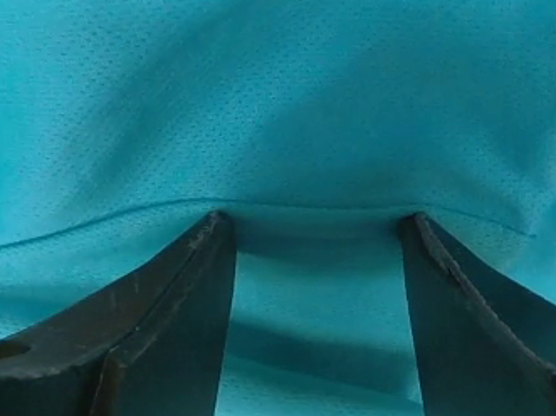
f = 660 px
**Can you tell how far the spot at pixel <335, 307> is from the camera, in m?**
0.167 m

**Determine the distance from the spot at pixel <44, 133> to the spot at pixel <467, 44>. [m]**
0.090 m

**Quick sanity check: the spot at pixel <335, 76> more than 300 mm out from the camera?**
no

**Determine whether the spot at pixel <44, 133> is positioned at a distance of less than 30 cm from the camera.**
yes

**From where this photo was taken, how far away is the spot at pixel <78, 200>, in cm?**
15.0 cm

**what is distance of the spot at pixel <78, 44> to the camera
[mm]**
130 mm

